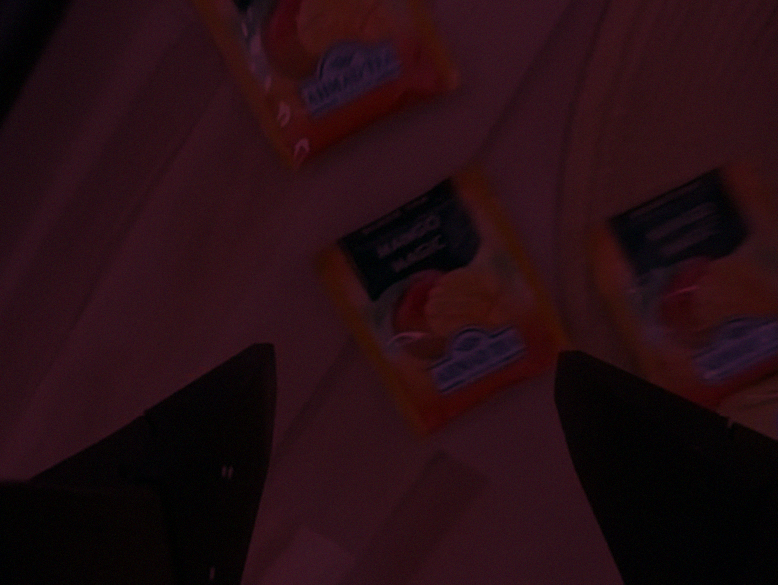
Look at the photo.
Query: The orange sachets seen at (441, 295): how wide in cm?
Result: Approximately 6.3 centimeters
